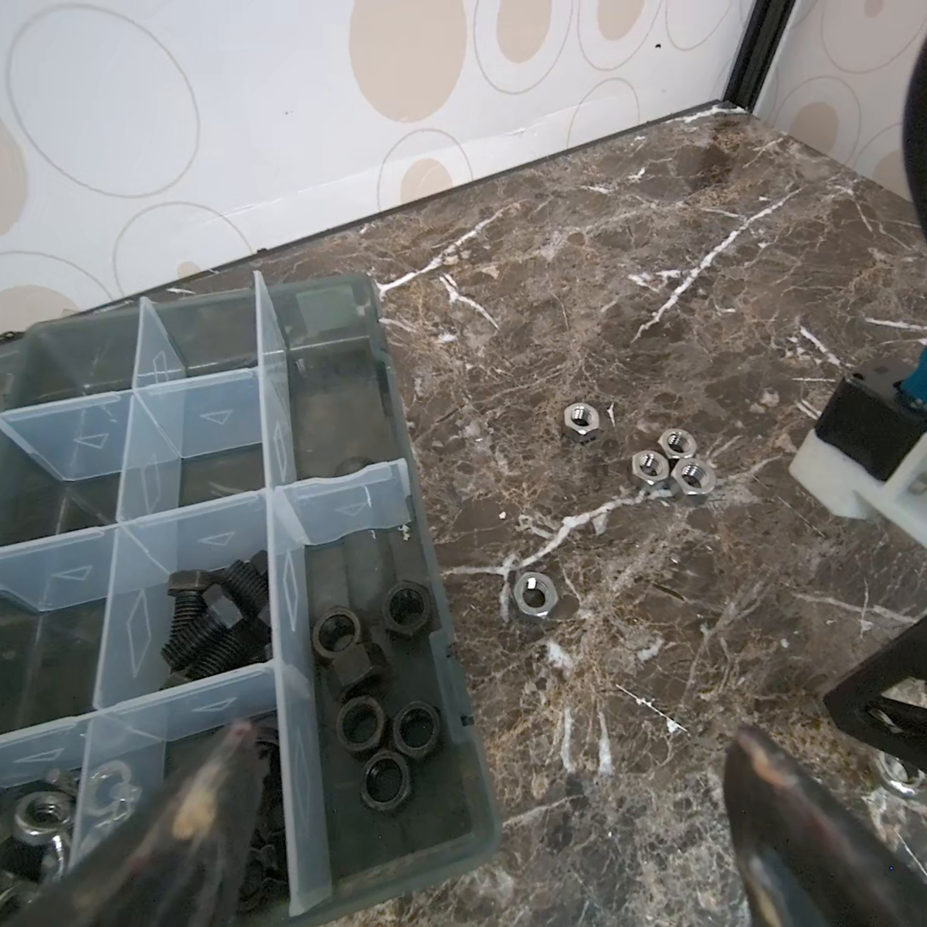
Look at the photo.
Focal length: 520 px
(1) Which gripper side, left or right, should face away from the silver nut located at (647, 465) for a sideways push, as the camera sees it?
Solution: left
(2) Which piece, right or left, would the black nut located at (415, 722) land in if the picture were sliced top to bottom at a point between the silver nut located at (647, 465) and the black nut located at (415, 722)?
Solution: left
(3) To swap the stray nut located at (694, 480) and the black nut located at (415, 722), which way should someone at the camera slide the black nut located at (415, 722), right or left?
Solution: right
(4) From the camera's view, if a tape measure were pulled out from the gripper to reach the stray nut located at (694, 480), which way would it extend, right or left?
Solution: right
(5) Suppose the picture is drawn on a screen starting at its bottom row. Which shows up first, the black nut located at (415, 722) or the stray nut located at (694, 480)?
Solution: the black nut
(6) After turning the picture upside down, would the silver nut located at (647, 465) end up nearer the bottom edge than the black nut located at (415, 722)?
Solution: yes
